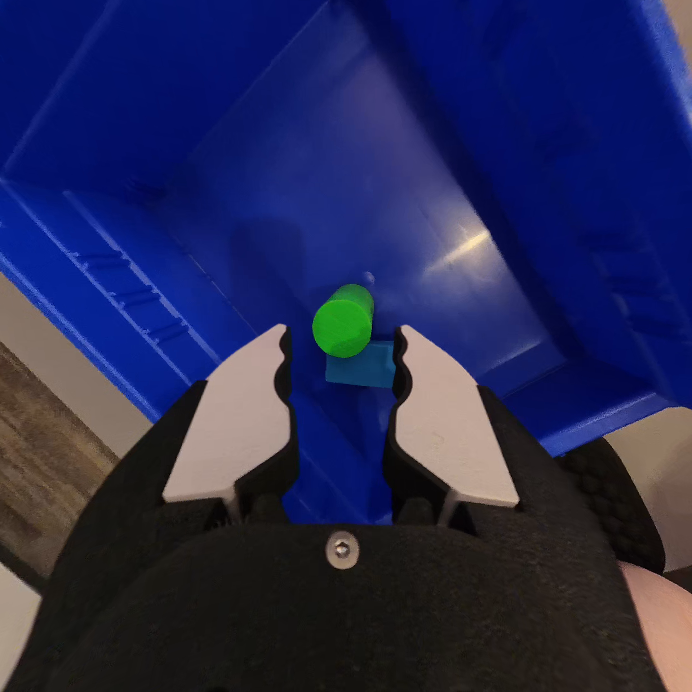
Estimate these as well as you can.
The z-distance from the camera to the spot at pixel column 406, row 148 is 17.4 cm.
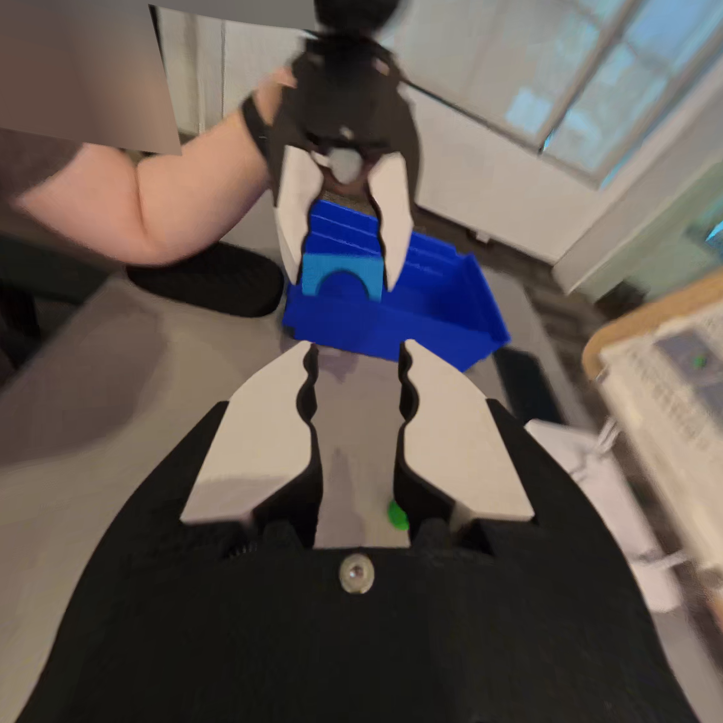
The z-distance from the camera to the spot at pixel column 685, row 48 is 206.7 cm.
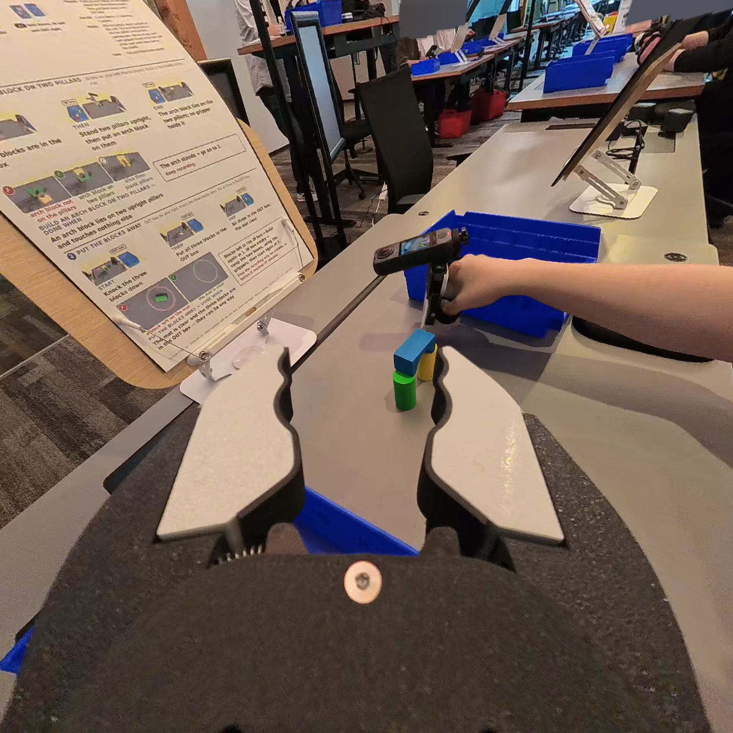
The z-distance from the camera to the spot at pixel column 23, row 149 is 28.1 cm.
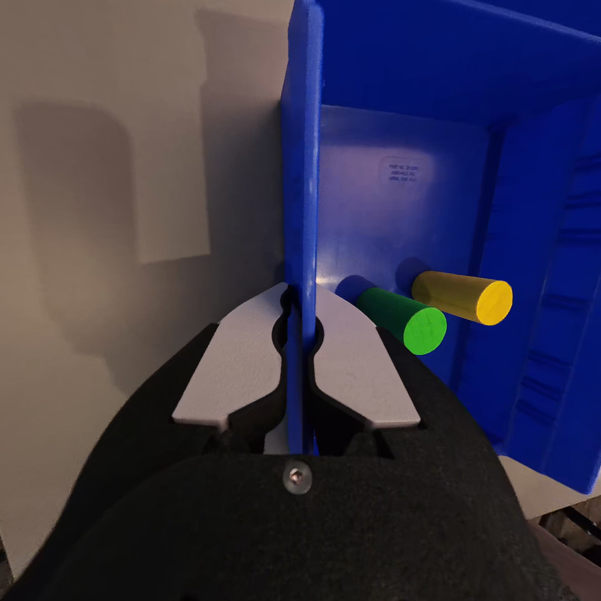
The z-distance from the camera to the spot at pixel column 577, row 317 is 17.5 cm.
